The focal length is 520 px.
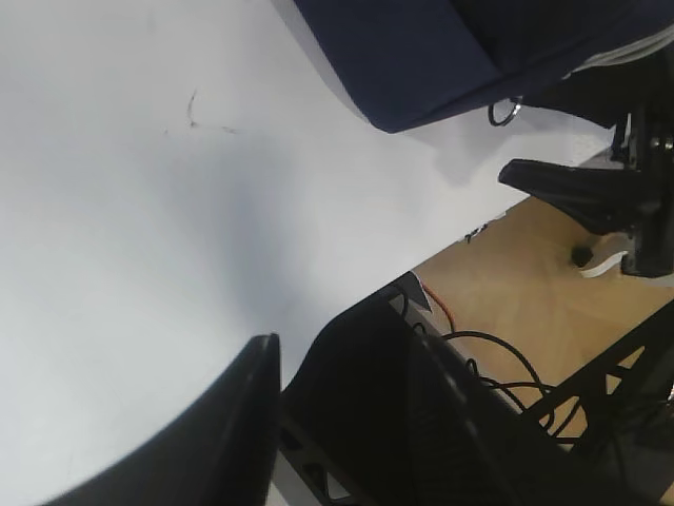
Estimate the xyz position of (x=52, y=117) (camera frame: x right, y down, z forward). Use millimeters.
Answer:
(-149, -62, 273)

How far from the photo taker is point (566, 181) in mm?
257

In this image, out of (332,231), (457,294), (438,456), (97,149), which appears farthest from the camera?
(457,294)

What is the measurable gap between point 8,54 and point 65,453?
212 mm

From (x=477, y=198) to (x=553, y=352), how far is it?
118.1 centimetres

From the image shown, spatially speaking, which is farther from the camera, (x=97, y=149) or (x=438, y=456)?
(x=97, y=149)

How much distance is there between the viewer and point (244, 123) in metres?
0.31

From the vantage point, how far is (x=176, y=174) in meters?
0.30

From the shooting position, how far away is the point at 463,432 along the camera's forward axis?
0.08 meters

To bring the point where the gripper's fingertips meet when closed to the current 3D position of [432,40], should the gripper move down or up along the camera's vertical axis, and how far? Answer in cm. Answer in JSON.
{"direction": "up", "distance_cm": 12.6}

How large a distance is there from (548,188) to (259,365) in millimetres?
208

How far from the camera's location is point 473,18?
0.23 metres

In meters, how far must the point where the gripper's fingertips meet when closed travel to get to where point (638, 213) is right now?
0.19

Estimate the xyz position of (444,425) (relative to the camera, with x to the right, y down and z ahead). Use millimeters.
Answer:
(18, 32, 89)

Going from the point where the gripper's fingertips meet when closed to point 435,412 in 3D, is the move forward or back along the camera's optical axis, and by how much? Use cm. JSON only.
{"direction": "back", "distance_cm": 2.5}

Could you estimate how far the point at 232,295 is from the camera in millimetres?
313

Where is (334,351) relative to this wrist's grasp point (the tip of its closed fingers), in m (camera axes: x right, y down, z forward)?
(-0.007, 0.142, 0.660)

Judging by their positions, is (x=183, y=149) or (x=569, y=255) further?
(x=569, y=255)

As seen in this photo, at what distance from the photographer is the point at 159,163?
0.29 meters

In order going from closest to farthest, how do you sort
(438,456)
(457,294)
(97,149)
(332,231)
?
(438,456) → (97,149) → (332,231) → (457,294)

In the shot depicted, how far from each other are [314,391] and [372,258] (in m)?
0.46

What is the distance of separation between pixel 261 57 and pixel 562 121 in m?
0.23

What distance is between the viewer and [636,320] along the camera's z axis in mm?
1499

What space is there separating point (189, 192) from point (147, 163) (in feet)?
0.09

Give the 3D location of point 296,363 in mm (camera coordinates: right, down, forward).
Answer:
(-26, 81, 333)

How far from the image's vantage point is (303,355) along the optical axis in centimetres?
33.4

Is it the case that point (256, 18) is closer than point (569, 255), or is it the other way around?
point (256, 18)
